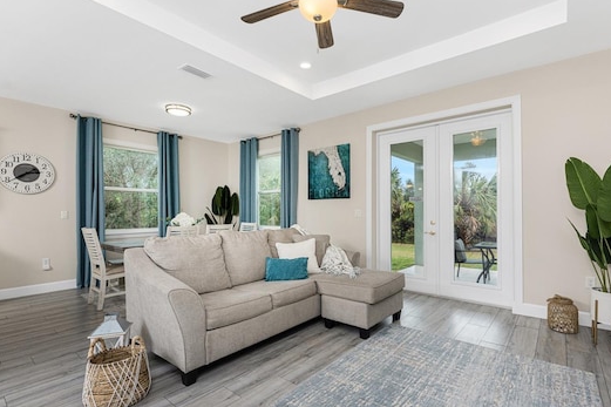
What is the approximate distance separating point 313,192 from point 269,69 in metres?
2.20

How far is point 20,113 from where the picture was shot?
466 centimetres

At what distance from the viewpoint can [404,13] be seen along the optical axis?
2769 millimetres

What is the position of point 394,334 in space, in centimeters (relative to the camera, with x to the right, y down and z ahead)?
(83, 121, 285)

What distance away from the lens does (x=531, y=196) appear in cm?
322

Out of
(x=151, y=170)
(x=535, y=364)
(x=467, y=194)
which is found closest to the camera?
(x=535, y=364)

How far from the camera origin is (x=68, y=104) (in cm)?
478

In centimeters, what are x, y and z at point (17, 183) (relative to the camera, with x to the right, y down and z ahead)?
(-391, -27, 461)

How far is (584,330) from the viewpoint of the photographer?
9.19 ft

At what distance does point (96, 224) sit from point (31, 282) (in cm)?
108

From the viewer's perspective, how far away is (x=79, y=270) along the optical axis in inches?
196

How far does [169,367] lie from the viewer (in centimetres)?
241

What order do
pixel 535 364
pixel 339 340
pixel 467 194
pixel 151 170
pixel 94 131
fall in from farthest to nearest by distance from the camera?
pixel 151 170
pixel 94 131
pixel 467 194
pixel 339 340
pixel 535 364

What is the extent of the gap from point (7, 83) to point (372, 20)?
432cm

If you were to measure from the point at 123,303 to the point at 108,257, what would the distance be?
1.64m

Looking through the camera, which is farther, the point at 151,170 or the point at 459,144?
the point at 151,170

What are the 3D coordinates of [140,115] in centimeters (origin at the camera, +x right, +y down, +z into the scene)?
(-260, -139, 526)

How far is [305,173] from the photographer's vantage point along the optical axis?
220 inches

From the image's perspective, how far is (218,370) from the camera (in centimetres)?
236

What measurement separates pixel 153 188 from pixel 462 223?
5.31m

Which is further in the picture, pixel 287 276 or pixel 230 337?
pixel 287 276

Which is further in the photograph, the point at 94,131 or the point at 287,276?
the point at 94,131

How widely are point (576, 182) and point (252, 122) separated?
454 centimetres
